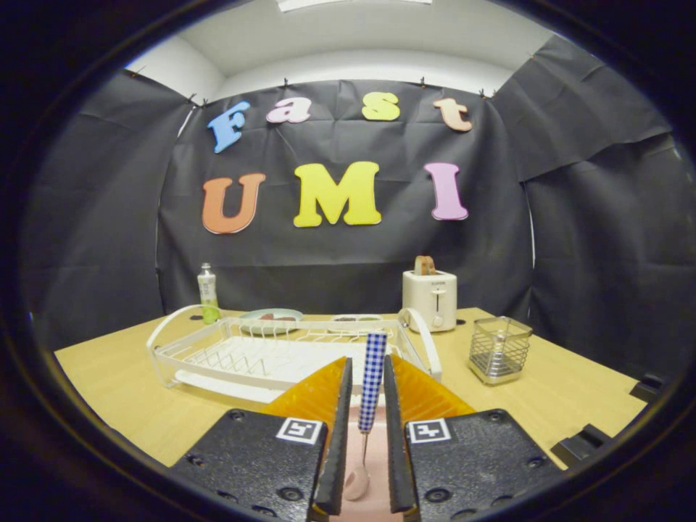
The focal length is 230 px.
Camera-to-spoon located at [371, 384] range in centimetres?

I'd estimate 12.5 cm.

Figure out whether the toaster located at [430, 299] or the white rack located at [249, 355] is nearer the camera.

The white rack, it seems.

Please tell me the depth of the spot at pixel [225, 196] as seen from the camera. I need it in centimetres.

Estimated at 88.4 cm.

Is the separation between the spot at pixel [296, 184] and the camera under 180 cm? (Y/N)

Y

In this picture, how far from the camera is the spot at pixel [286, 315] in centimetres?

Roughly 72.6 cm.

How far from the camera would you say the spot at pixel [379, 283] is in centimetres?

I'd say 87.2 cm.

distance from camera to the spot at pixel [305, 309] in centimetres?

87.3 cm from the camera.

